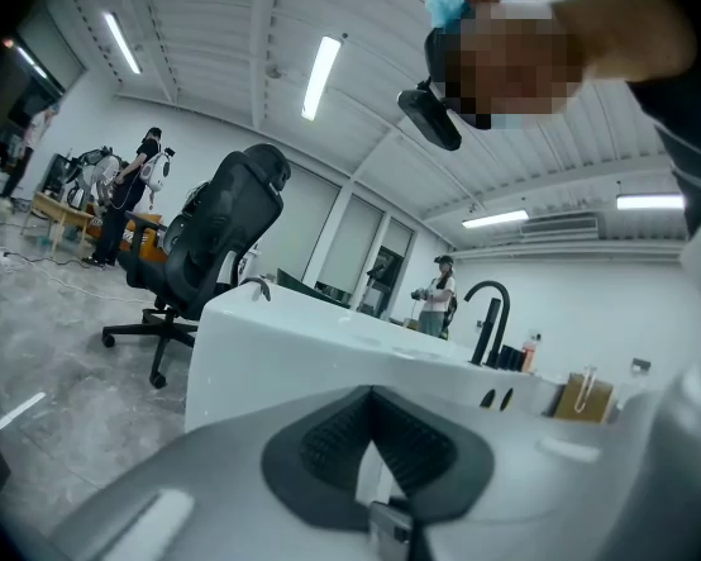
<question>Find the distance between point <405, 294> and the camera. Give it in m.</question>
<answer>Around 4.024 meters.</answer>
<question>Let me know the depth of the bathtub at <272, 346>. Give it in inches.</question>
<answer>Approximately 8.0 inches.</answer>
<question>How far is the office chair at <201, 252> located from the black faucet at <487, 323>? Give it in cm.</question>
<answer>Around 107.4 centimeters.</answer>
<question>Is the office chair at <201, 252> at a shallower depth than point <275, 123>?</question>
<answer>yes</answer>
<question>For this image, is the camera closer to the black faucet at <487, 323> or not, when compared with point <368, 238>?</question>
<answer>yes</answer>
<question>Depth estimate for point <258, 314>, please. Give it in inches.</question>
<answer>It's about 8.5 inches away.</answer>
